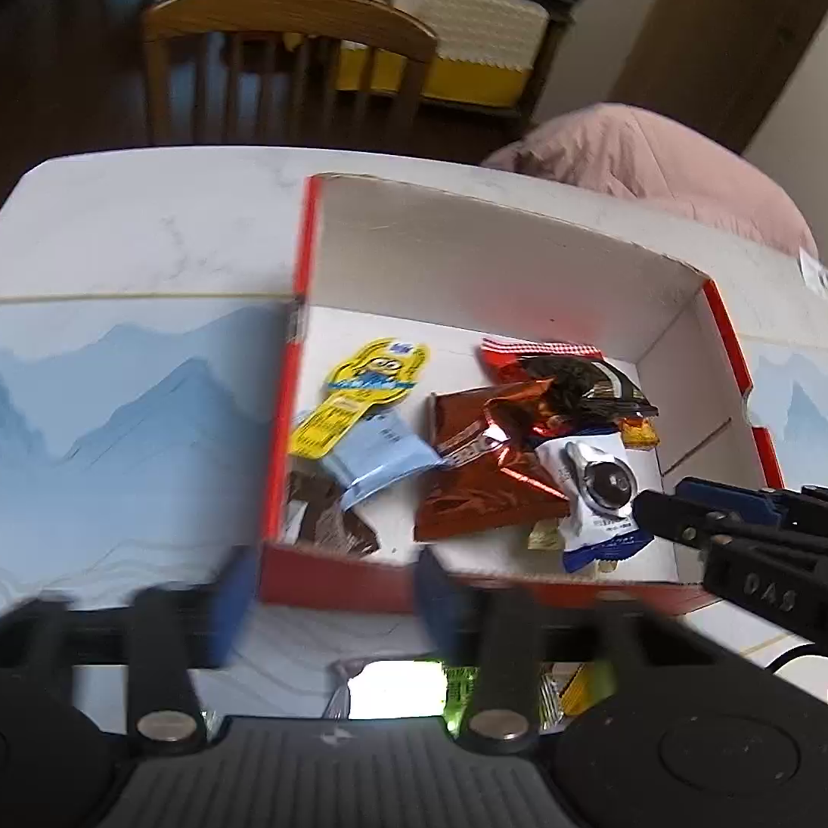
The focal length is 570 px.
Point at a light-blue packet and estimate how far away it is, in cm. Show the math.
Pixel: (379, 457)
Edges: (333, 478), (417, 434)
Span in pixels = √((417 − 333)² + (478 − 434)²) = 95 px
Physical span ≈ 5.0 cm
Distance = focal length × physical span ÷ span in pixels = 570 × 5.0 ÷ 95 = 30.0 cm
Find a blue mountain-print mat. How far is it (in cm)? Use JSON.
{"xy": [76, 420], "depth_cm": 31.1}
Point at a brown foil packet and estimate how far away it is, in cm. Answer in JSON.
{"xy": [481, 480], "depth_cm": 27.6}
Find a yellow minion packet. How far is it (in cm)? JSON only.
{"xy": [356, 397], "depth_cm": 31.8}
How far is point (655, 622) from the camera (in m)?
0.082
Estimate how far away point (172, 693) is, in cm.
6.6
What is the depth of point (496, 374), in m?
0.369
